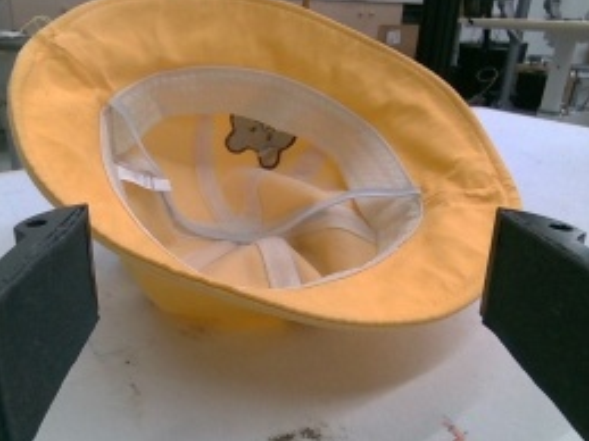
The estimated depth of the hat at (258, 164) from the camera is 32.3 cm.
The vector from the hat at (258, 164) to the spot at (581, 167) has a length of 33.7 cm.
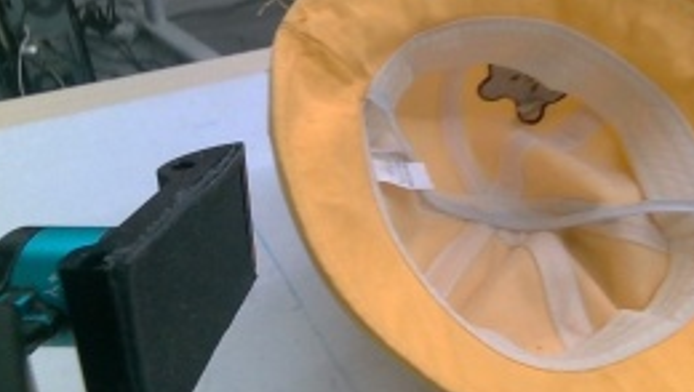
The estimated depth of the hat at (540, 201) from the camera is 27.5 cm.
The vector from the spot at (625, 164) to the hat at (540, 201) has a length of 4.4 cm.
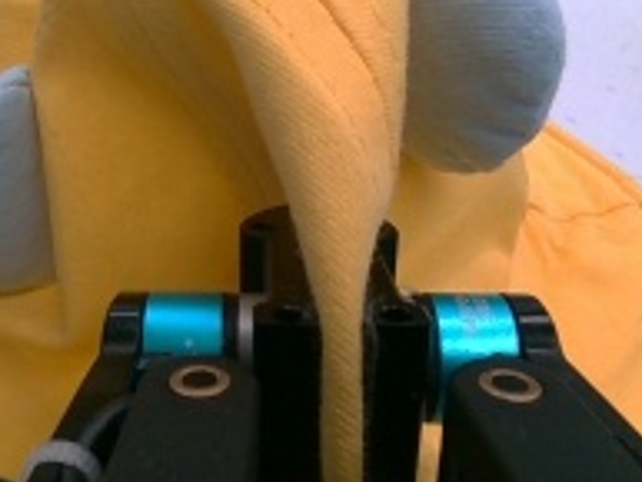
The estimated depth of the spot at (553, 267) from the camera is 34.2 cm.
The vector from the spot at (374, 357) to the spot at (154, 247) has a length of 7.1 cm.
